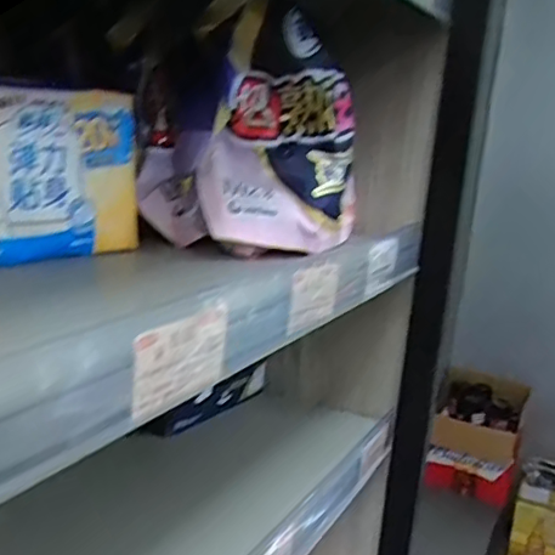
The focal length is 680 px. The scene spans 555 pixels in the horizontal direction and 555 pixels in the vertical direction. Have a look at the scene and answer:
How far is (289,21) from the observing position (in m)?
0.41

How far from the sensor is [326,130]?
1.354ft

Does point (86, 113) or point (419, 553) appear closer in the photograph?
point (86, 113)

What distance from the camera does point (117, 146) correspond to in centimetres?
38.8

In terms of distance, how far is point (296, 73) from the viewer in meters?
0.40

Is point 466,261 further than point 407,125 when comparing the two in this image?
Yes

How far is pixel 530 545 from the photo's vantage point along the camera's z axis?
2.17 m

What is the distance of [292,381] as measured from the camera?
0.59m

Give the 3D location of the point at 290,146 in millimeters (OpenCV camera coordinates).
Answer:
(8, -80, 412)

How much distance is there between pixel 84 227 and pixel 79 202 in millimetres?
14

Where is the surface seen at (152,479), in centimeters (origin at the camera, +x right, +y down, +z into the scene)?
(-11.5, 18.5, 61.8)

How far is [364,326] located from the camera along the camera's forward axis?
544 millimetres

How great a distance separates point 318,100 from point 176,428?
268 millimetres

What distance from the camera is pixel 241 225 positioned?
1.283ft

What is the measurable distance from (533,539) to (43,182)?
222.0 centimetres

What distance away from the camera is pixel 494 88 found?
2.09 meters

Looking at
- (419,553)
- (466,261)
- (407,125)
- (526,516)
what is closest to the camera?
(407,125)

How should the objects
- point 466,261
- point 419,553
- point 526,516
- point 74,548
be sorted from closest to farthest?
point 74,548, point 419,553, point 526,516, point 466,261

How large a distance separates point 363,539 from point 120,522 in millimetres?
218

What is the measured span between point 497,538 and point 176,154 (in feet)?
7.15

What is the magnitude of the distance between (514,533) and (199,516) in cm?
188.5

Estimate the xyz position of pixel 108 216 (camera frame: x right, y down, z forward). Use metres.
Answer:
(-0.097, -0.035, 0.390)

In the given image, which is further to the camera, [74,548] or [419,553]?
[419,553]
